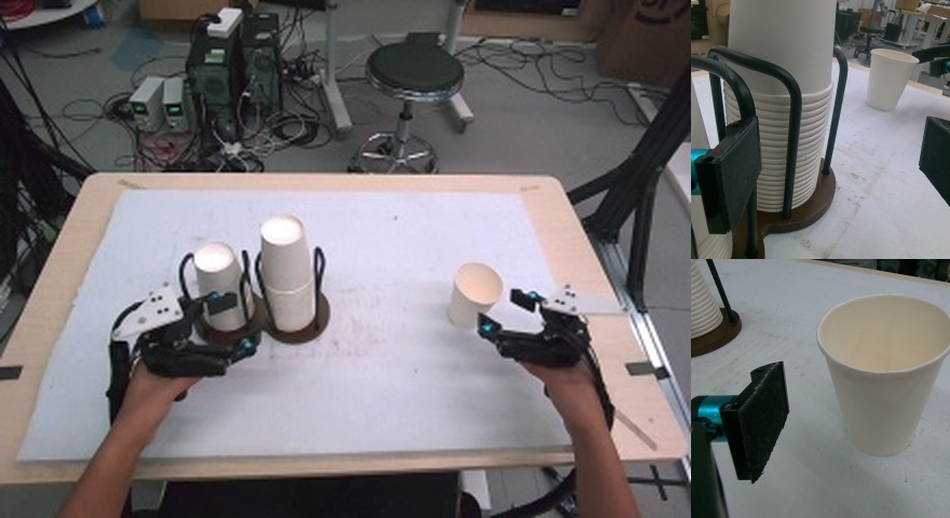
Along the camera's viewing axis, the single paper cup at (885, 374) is 9.8 cm out.
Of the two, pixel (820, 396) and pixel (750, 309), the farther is pixel (750, 309).
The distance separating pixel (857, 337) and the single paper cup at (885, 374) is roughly 5.4 cm.
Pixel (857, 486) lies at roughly 15.3 cm from the camera.
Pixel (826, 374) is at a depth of 23.8 cm.
